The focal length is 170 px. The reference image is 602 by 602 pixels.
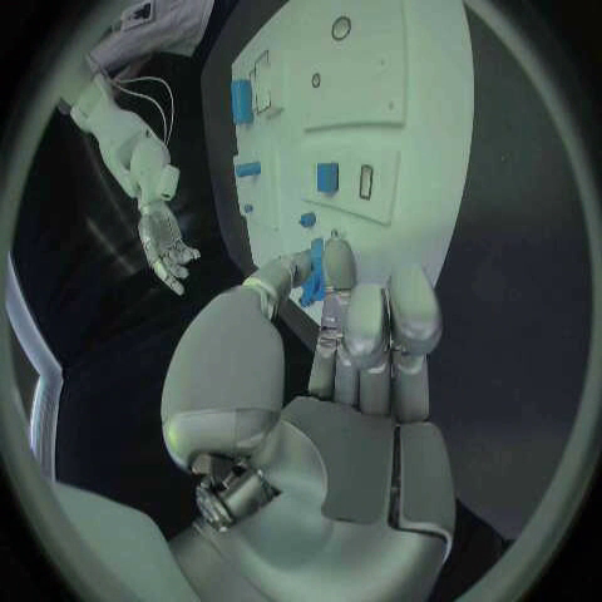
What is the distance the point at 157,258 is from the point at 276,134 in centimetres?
25.2

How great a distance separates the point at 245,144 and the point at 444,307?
0.354 meters

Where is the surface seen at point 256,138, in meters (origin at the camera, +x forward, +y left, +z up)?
(0.219, 0.078, 0.210)

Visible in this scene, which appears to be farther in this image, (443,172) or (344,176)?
(344,176)

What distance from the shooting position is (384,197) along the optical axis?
11.8 cm

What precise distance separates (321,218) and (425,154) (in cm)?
12.4

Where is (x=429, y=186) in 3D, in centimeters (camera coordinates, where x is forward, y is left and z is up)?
(9.2, -9.0, 6.6)

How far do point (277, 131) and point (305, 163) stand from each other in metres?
0.068

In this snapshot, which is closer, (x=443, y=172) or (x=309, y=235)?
(x=443, y=172)

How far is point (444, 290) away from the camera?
111mm

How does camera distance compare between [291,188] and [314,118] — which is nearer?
[314,118]

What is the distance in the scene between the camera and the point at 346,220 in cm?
16.3

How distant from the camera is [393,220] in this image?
0.125m

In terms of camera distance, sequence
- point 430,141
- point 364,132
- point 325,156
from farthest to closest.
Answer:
point 325,156
point 364,132
point 430,141

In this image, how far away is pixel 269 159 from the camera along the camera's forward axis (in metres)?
0.206

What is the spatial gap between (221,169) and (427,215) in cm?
48.8

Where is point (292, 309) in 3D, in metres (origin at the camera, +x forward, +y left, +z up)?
(0.328, 0.023, -0.012)

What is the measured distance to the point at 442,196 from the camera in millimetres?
88

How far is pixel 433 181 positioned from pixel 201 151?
0.693 meters

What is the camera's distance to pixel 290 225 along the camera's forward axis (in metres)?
0.239

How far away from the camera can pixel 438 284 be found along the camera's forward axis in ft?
0.377

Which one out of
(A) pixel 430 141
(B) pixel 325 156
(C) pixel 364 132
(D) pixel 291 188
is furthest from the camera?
(D) pixel 291 188

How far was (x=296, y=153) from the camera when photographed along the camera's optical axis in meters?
0.173
